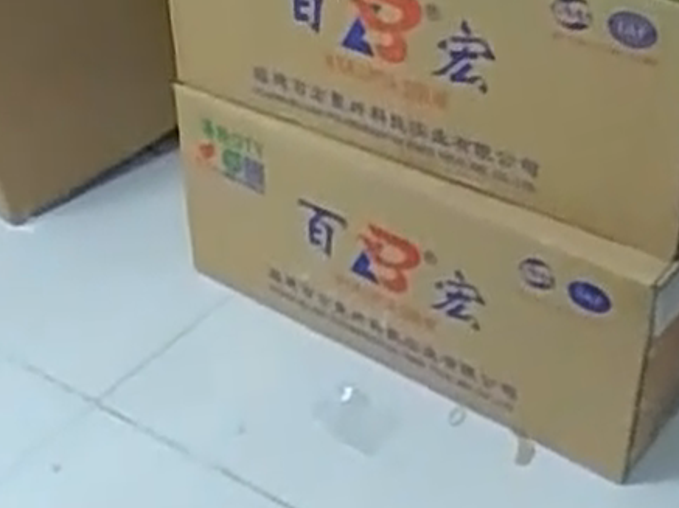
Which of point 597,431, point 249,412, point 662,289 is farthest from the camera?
point 249,412

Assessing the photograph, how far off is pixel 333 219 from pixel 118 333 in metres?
0.321

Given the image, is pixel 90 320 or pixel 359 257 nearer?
pixel 359 257

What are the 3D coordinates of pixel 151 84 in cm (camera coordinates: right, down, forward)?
(-23.8, -21.7, 158.3)

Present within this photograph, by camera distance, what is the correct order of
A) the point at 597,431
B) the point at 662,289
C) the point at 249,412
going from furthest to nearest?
the point at 249,412 > the point at 597,431 > the point at 662,289

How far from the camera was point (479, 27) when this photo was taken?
3.983 ft

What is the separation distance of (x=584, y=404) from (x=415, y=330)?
224mm

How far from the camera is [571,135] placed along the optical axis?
1.217m

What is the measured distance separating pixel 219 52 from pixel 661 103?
22.67 inches

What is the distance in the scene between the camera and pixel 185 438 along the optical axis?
1474 millimetres

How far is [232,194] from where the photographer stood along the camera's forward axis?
156.9cm

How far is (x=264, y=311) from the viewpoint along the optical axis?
62.90 inches

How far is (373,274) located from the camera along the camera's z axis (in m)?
1.451

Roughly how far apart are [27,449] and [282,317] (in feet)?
1.099

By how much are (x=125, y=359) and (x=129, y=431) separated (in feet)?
0.342

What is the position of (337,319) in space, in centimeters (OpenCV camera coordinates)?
(-0.1, 8.1, 153.6)

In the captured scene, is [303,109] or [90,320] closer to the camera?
[303,109]

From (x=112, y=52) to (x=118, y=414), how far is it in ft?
1.447

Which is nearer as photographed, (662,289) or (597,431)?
(662,289)

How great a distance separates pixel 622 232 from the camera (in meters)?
1.216

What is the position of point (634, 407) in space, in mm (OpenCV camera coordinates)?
(317, 167, 1297)

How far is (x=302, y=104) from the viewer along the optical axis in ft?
4.664

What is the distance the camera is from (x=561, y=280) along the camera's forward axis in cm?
126.1
